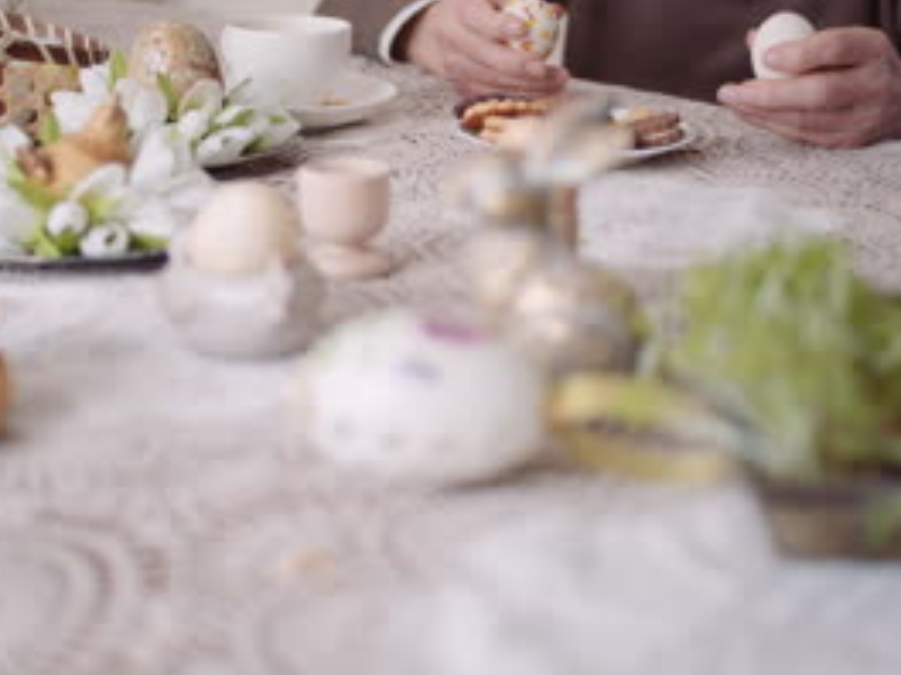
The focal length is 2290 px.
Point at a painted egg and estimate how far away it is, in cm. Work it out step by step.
Position in the image: (421, 400)
Endpoints: (302, 383), (544, 417)
Size in pixels = sqrt((544 - 302)^2 + (417 - 383)^2) = 244 px
True size: about 10.2 cm
Depth = focal length * true size / size in pixels = 2290 * 10.2 / 244 = 95.7 cm
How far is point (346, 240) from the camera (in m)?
1.202
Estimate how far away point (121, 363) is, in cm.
109.5
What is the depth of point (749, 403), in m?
0.934
